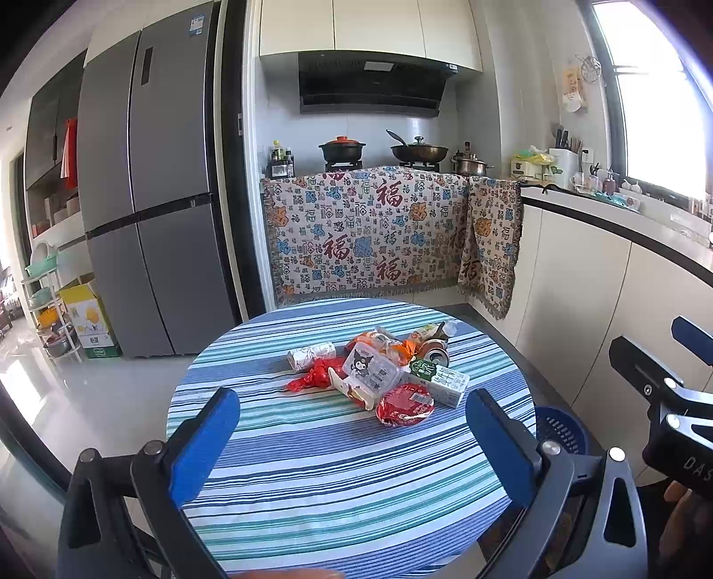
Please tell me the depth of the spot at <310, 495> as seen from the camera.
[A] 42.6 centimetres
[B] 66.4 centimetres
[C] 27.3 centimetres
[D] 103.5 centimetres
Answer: [C] 27.3 centimetres
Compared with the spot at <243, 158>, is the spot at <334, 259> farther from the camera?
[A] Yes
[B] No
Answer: [A] Yes
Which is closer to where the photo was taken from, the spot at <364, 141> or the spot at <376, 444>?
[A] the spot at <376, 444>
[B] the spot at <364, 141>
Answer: [A] the spot at <376, 444>
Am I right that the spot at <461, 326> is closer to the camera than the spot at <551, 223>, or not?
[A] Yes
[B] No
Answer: [A] Yes
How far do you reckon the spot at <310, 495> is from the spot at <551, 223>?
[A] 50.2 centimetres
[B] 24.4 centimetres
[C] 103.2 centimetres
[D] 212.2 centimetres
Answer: [C] 103.2 centimetres
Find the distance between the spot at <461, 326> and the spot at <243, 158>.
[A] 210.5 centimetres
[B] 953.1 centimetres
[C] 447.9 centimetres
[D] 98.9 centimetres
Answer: [D] 98.9 centimetres
